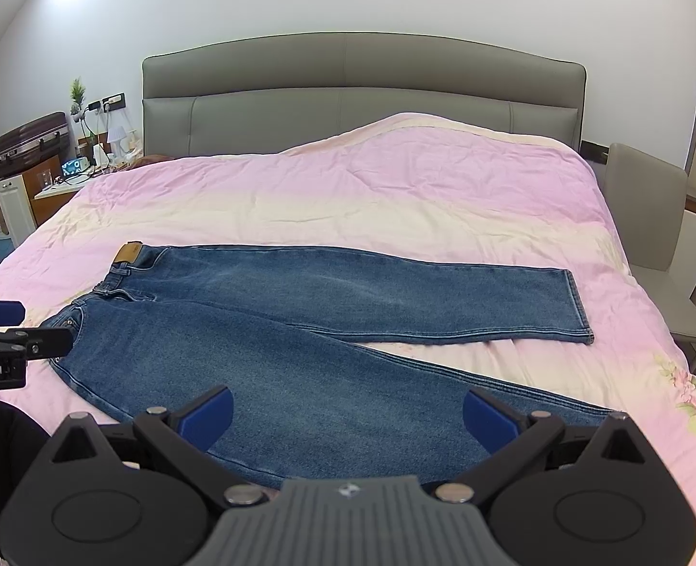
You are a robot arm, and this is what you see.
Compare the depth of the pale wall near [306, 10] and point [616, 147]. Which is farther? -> the pale wall near [306, 10]
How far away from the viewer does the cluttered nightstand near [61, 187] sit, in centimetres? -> 138.6 centimetres
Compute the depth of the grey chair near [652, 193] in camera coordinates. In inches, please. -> 36.8 inches
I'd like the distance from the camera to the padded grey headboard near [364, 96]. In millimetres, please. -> 1235 millimetres
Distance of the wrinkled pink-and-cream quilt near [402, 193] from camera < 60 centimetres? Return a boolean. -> false
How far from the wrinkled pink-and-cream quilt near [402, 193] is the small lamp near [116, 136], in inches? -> 64.3 inches
